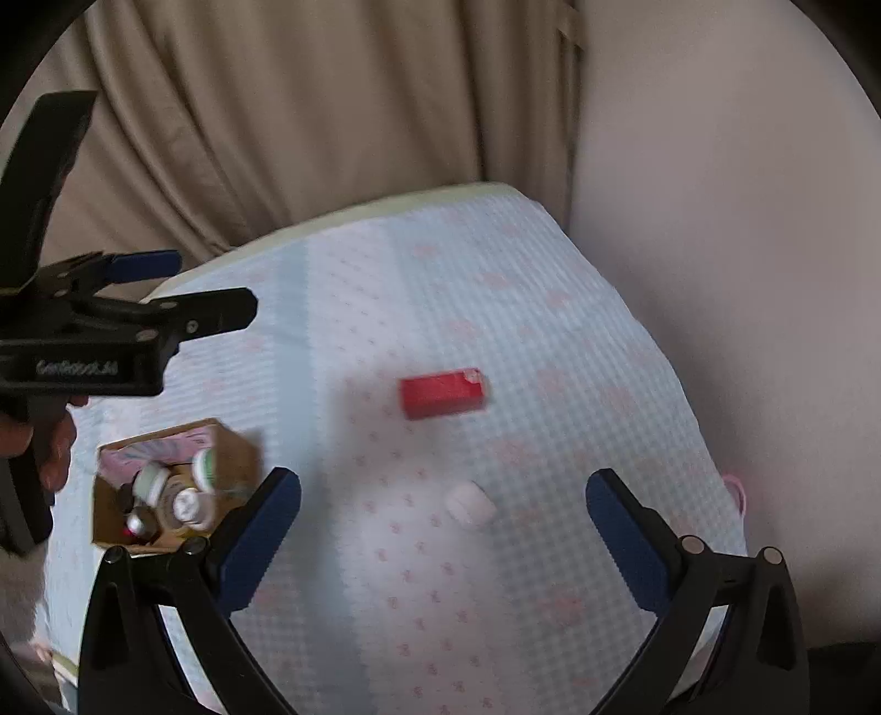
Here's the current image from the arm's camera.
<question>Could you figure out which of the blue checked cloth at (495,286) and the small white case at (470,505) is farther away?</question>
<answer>The blue checked cloth</answer>
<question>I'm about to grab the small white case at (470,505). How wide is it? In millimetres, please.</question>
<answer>45 millimeters</answer>
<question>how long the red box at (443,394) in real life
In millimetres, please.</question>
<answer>101 millimeters</answer>
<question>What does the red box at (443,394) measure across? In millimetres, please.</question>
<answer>53 millimeters</answer>
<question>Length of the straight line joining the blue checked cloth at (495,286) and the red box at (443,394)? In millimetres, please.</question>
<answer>217 millimeters</answer>
